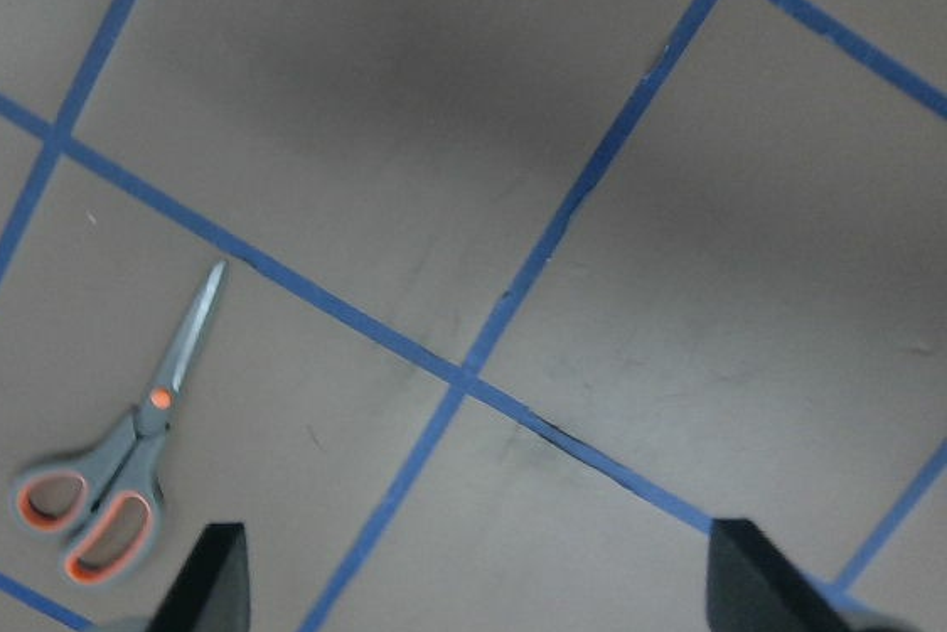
[request] Along the approach direction, how far must the gripper still advance to reach the scissors?
A) 261 millimetres
B) 170 millimetres
C) 399 millimetres
D) 111 millimetres
[reply] A
[request] For the scissors, what's the left/right correction for the gripper?
A) 184 millimetres right
B) 184 millimetres left
[reply] B
